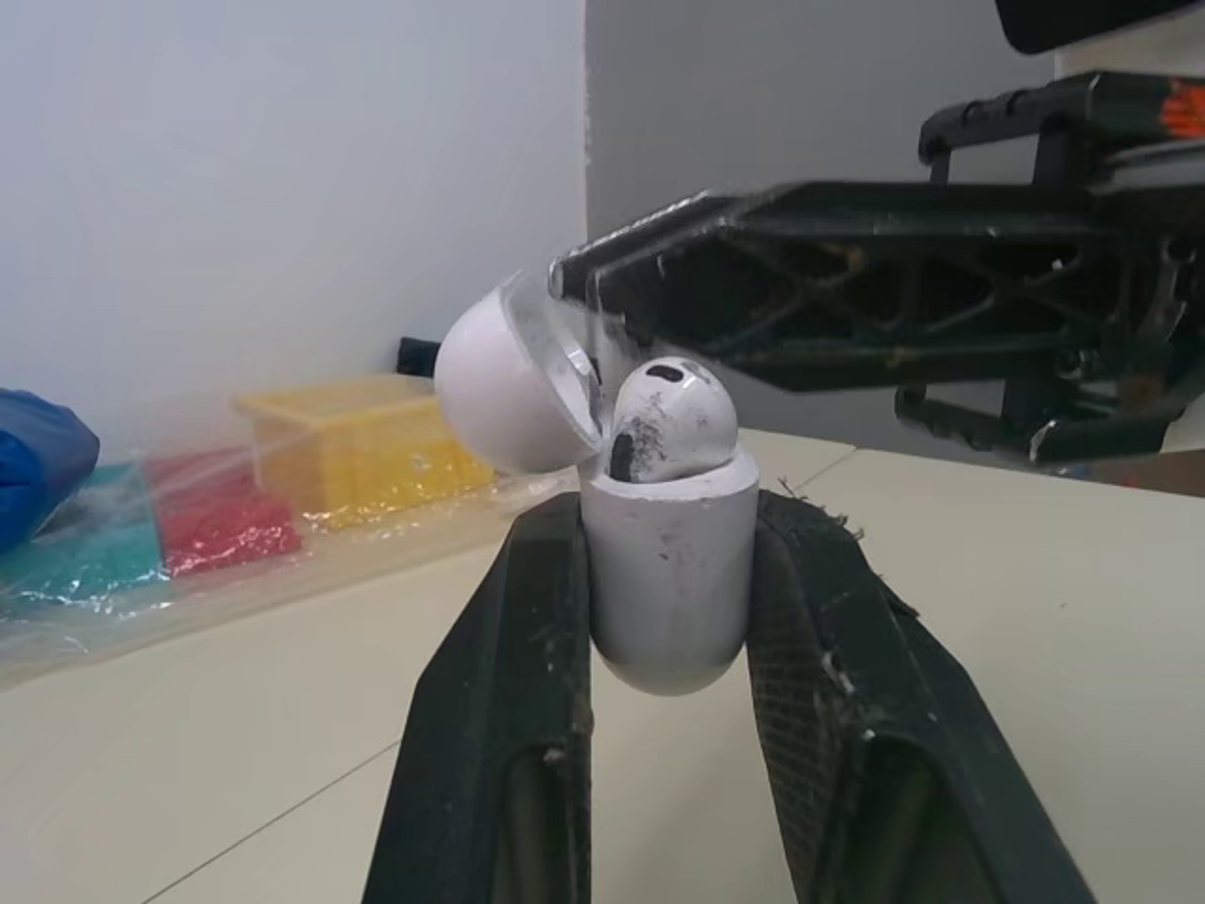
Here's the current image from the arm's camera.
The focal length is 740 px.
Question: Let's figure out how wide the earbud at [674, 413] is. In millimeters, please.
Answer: 13

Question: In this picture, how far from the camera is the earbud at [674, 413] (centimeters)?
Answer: 7.5

